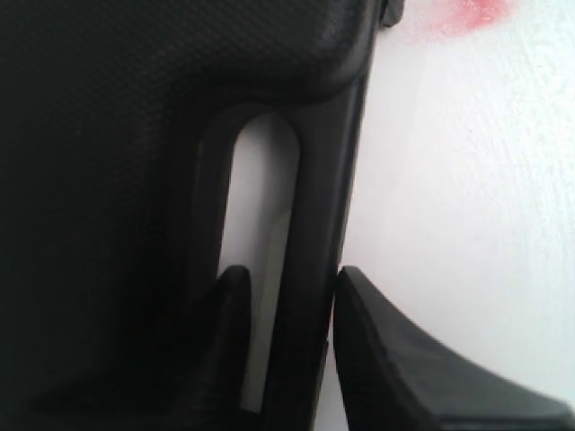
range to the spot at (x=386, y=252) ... 15 cm
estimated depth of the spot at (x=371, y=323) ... 9 cm
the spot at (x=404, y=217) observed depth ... 15 cm
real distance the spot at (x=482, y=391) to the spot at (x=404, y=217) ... 9 cm
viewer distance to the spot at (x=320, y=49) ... 9 cm
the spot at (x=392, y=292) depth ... 15 cm
